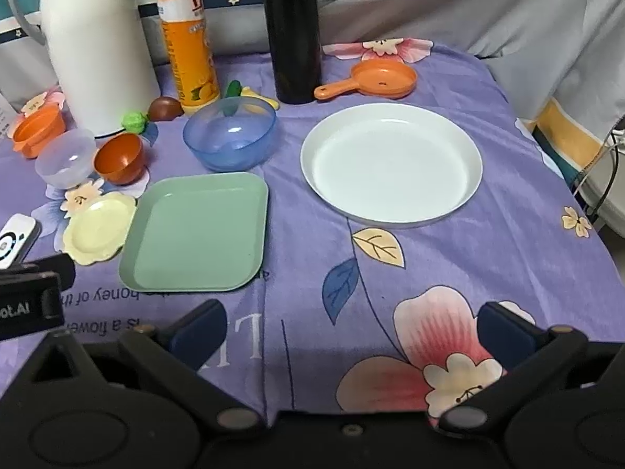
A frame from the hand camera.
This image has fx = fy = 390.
- Suppose the small yellow scalloped plate near [96, 232] gets flicked horizontally so it crosses the whole picture before leaving. Does it go left or right?
- Right.
- Suppose the green square plate near [198, 232] gets nudged to the left in the picture; would it end up more centred?
- No.
- Is less or more of the green square plate near [198, 232] found on the photo's right half than on its left half?
- Less.
